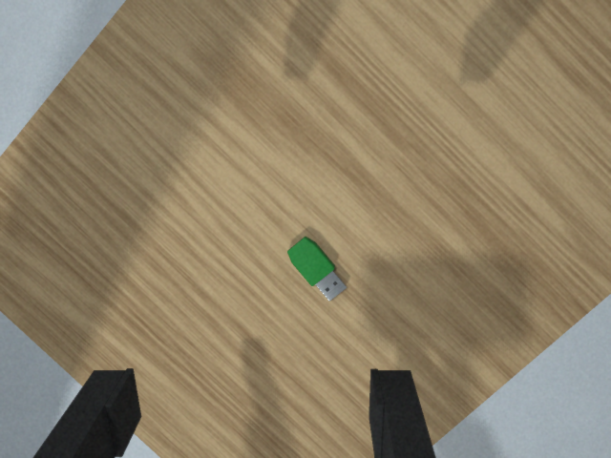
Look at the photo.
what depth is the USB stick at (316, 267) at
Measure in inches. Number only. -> 9.8
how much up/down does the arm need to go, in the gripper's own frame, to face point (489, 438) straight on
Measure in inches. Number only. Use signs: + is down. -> 4.3
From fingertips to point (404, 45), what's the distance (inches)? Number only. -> 7.1
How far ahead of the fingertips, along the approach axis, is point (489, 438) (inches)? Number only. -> 3.9
